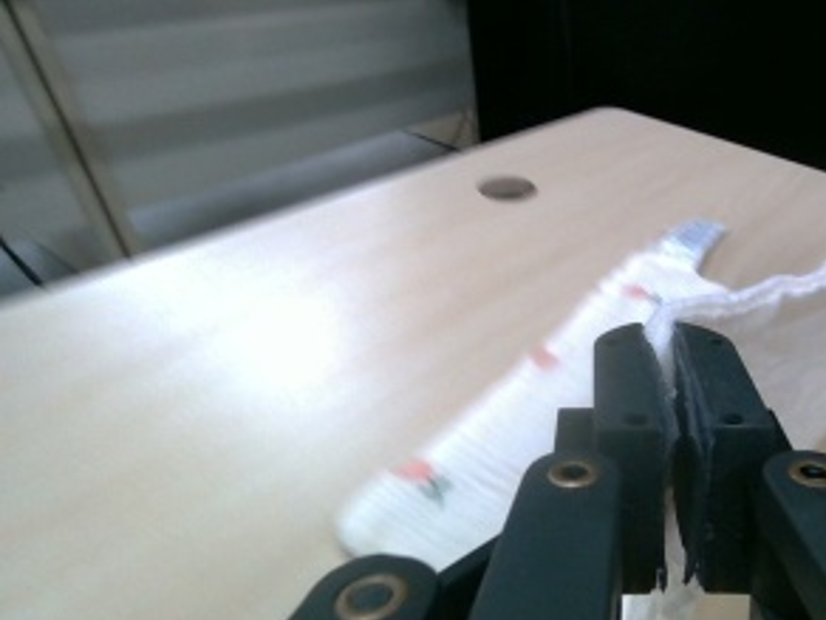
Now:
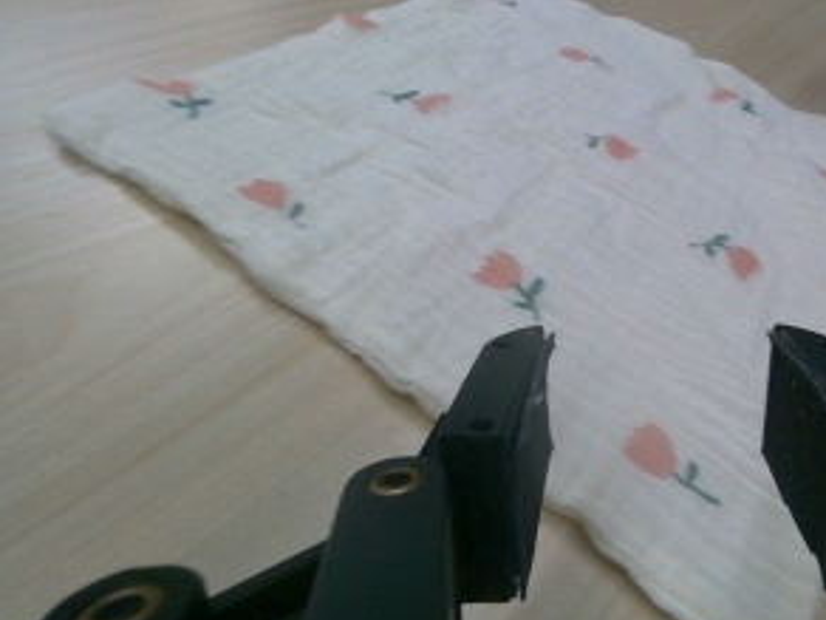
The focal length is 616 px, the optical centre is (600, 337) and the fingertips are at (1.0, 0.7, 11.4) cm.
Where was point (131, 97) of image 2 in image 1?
[392, 493]
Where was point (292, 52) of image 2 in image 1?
[499, 407]
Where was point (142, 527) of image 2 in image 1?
out of view
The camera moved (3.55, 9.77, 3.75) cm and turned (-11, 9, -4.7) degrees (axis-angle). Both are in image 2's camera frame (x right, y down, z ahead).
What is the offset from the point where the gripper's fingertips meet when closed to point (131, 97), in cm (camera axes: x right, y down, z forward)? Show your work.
Same point in image 1: (392, 493)
Lens distortion: small
Corrected for the turn = (392, 493) rotated by (11, -9, 4.7) degrees = (277, 356)
Disparity in y = 356 − 97 = 259 px
Pixels from centre = 356 − 337 = 19 px
Depth = (focal length × move down − pixels from centre × move ahead) ÷ disparity = (616 × 9.77 − 19 × 3.75) ÷ 259 = (6018.32 − 71.25) ÷ 259 = 5947.07 ÷ 259 = 23.0 cm
Right of the camera ≈ -17.7 cm
Down from the camera ≈ -9.1 cm
Offset = (right, down, depth) − fingertips = (-17.7, -9.1, 23.0) − (1.0, 0.7, 11.4) = (-18.7, -9.8, 11.6) cm
Is that point where the fingertips would close? no
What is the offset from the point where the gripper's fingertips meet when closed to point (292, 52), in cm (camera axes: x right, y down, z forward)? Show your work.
Same point in image 1: (499, 407)
Lens distortion: small
Corrected for the turn = (499, 407) rotated by (11, -9, 4.7) degrees = (396, 276)
Disparity in y = 276 − 52 = 224 px
Pixels from centre = 276 − 337 = -61 px
Depth = (focal length × move down − pixels from centre × move ahead) ÷ disparity = (616 × 9.77 − (-61) × 3.75) ÷ 224 = (6018.32 − (-228.75)) ÷ 224 = 6247.07 ÷ 224 = 27.9 cm
Right of the camera ≈ -14.1 cm
Down from the camera ≈ -13.0 cm
Offset = (right, down, depth) − fingertips = (-14.1, -13.0, 27.9) − (1.0, 0.7, 11.4) = (-15.1, -13.7, 16.5) cm
Is that point where the fingertips would close? no
